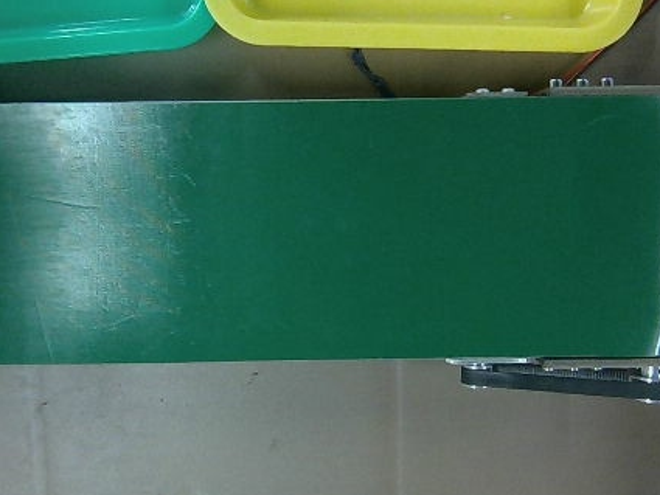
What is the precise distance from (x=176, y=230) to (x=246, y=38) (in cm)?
12.3

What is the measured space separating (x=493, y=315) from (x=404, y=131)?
0.116 m

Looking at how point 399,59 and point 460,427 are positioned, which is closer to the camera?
point 399,59

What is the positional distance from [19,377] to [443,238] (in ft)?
1.011

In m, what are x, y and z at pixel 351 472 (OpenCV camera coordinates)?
(0.015, 0.158, 0.502)

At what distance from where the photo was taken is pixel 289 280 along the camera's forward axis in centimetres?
41.0

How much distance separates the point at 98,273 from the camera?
413 mm

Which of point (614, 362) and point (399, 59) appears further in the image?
point (399, 59)

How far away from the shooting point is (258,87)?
0.466 meters

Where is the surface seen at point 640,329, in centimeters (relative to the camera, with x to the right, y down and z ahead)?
(17.8, 4.7, 40.5)

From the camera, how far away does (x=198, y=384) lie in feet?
1.627

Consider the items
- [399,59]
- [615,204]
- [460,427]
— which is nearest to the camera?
[615,204]

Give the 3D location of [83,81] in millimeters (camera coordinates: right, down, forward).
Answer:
(-159, -107, 468)

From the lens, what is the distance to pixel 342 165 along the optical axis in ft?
1.311

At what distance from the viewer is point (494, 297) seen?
406 mm

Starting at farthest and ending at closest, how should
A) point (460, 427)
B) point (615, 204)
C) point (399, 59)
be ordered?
1. point (460, 427)
2. point (399, 59)
3. point (615, 204)

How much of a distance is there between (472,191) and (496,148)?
0.027m

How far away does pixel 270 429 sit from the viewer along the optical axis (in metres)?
0.499

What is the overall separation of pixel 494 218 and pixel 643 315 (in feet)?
0.338

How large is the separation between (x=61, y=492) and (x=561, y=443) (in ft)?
1.156

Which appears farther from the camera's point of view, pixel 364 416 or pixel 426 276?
pixel 364 416

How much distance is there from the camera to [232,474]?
504 mm

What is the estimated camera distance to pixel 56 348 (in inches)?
16.51
